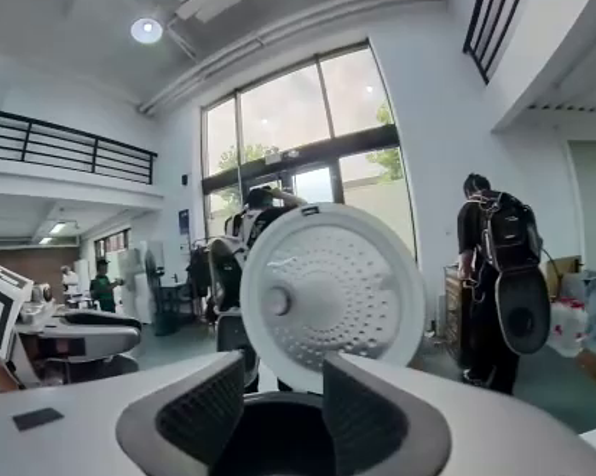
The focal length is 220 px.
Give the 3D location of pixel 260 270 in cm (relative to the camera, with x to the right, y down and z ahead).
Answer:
(-5.8, 5.0, 32.8)

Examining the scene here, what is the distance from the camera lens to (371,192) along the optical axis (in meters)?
2.911

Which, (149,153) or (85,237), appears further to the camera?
(85,237)

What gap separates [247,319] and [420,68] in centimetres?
364.6

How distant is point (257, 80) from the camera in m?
3.539

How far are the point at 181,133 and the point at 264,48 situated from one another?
2.260 metres

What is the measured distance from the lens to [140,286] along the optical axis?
11.099 ft

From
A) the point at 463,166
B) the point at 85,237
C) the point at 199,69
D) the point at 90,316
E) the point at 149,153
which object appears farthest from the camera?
the point at 85,237

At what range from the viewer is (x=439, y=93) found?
229.0 centimetres

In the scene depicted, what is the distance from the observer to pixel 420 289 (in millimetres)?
222

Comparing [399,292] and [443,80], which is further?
[443,80]

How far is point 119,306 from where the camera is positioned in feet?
12.039

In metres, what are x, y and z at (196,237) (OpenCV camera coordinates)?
(-1.768, -0.022, 3.581)

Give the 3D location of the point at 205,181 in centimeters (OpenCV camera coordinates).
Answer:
(-171.5, -108.1, 380.5)

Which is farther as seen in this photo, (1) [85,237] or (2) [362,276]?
(1) [85,237]

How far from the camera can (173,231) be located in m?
3.724

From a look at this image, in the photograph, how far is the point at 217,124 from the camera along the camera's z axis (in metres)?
3.860

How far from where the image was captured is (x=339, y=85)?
3.039m

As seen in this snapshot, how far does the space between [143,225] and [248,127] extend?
3064 millimetres

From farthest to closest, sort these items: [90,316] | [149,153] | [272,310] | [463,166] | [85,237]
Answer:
[85,237] → [149,153] → [463,166] → [272,310] → [90,316]

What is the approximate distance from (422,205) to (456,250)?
66.2cm

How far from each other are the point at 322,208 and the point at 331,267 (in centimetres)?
7.8

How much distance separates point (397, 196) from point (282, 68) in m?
3.023
